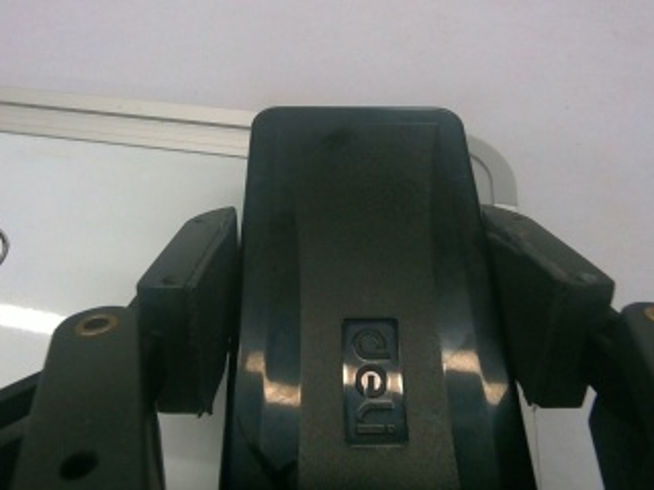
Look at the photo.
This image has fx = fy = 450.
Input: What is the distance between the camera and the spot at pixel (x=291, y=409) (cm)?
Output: I'd say 7.1 centimeters.
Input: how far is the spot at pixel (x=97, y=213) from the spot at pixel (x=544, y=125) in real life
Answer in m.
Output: About 0.151 meters, straight-line.
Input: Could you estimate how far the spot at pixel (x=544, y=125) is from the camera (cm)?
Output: Looks like 15.8 centimeters.
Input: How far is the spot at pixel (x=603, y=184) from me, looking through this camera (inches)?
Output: I'd say 5.7 inches.
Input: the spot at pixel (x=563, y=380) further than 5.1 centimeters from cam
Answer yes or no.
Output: Yes
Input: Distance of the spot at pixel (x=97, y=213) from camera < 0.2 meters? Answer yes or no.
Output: Yes
